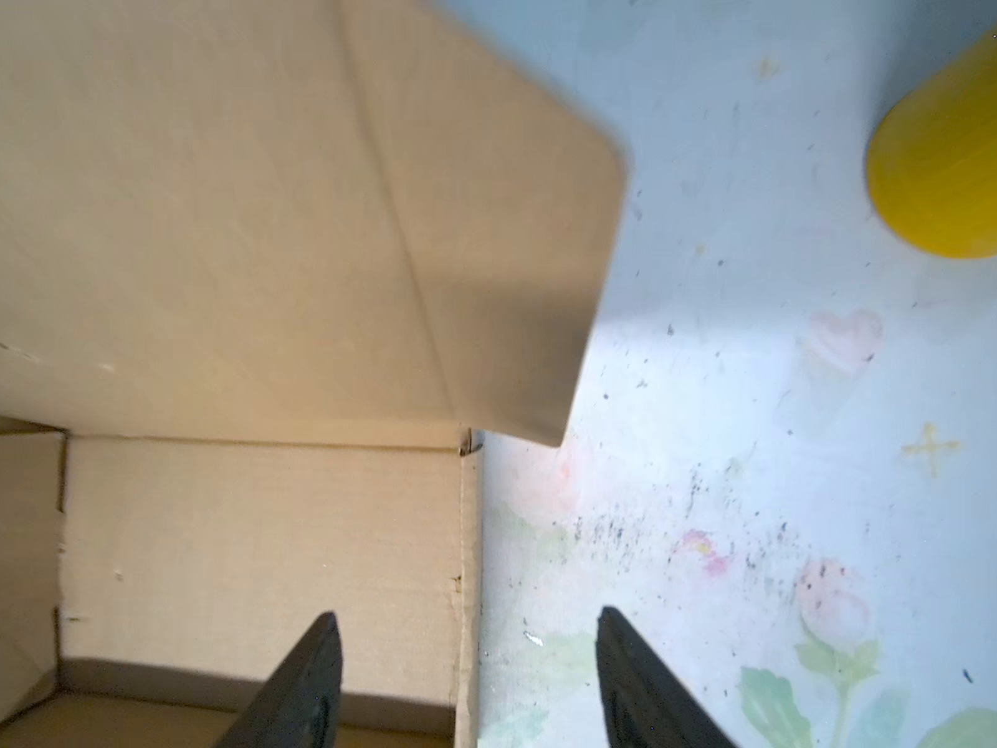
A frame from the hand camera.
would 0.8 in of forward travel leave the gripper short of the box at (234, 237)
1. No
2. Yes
2
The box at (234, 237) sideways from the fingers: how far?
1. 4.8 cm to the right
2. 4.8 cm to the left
2
